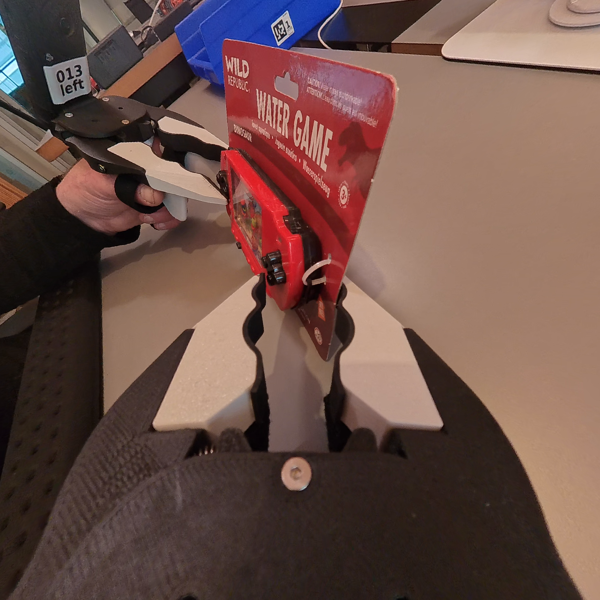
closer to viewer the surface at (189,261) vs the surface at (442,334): The surface at (442,334).
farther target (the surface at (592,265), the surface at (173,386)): The surface at (592,265).
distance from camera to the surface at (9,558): 17.6 centimetres.
